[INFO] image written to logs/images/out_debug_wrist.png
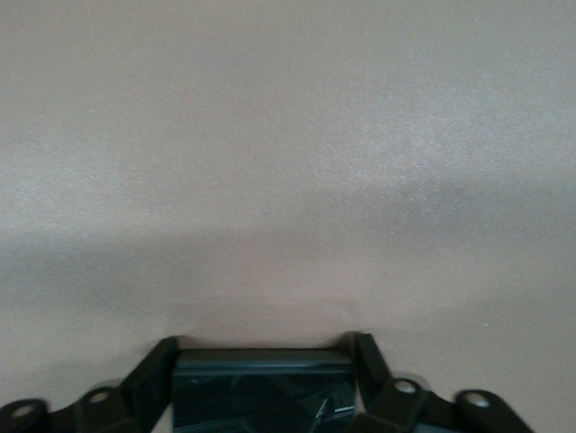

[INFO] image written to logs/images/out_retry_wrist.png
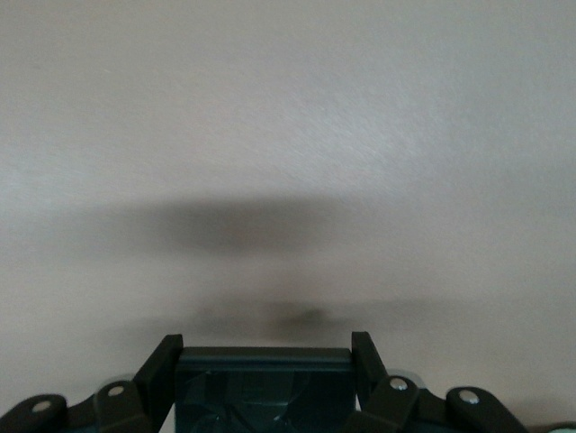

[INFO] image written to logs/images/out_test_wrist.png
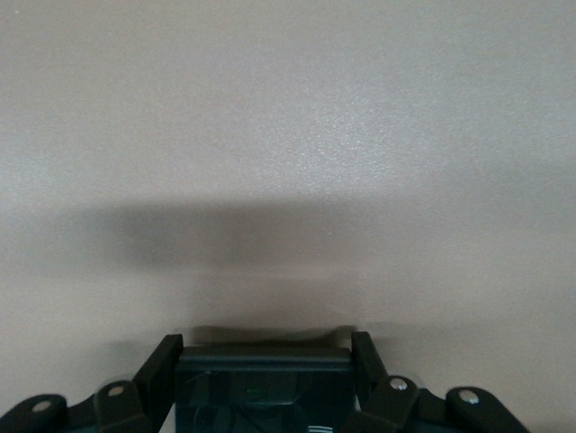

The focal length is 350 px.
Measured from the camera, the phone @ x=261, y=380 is 5.3 inches away.
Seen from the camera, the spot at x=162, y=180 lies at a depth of 5.7 inches.
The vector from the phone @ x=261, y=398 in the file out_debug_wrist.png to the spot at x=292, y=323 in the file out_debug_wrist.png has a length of 1.2 inches.
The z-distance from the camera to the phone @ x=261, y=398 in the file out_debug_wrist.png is 5.2 inches.
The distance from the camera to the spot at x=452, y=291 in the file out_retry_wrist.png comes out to 7.3 inches.
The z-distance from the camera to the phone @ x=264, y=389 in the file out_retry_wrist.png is 5.2 inches.
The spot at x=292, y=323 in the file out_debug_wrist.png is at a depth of 5.7 inches.
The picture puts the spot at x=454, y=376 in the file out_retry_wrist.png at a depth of 7.4 inches.
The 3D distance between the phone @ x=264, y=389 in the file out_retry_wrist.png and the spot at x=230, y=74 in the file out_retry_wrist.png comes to 5.7 inches.
